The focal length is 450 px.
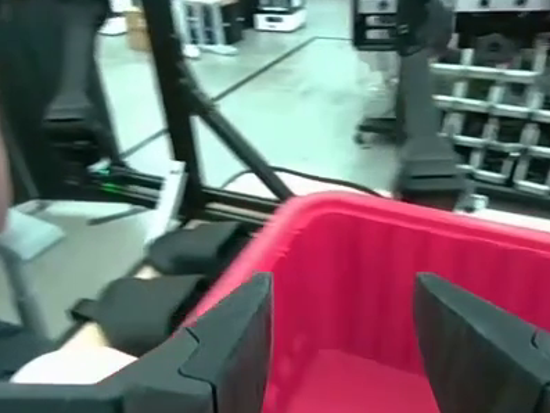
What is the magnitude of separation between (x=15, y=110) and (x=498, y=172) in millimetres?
2328

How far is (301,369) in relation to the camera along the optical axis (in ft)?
1.540

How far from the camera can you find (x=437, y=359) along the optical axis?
8.9 cm

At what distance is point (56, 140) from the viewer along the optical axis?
2.695 feet

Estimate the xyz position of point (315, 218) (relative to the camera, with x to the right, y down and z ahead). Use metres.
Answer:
(0.037, 0.011, 0.411)

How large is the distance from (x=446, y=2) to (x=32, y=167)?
8.051ft

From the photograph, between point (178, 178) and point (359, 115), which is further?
point (359, 115)

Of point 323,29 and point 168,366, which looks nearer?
point 168,366

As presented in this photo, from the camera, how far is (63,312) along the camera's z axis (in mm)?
1794

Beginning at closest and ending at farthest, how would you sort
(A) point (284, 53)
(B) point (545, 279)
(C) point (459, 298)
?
(C) point (459, 298), (B) point (545, 279), (A) point (284, 53)

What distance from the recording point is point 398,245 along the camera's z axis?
0.401 meters

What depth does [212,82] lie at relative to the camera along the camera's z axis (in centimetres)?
402.1

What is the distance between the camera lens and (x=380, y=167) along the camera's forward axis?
255.6 centimetres

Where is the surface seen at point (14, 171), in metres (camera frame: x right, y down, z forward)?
(-1.316, -0.178, 2.342)

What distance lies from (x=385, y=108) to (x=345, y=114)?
436mm

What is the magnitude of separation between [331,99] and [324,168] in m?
1.116

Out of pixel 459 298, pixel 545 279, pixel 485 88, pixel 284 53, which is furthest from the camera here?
pixel 284 53

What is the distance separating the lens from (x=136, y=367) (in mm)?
61

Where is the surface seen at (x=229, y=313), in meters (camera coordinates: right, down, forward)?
(-0.008, 0.019, 0.080)

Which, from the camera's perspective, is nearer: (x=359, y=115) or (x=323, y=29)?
(x=359, y=115)

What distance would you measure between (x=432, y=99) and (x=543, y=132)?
177.4 centimetres

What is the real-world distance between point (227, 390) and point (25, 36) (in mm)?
2293

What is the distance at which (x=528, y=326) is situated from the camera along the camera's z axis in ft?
0.239
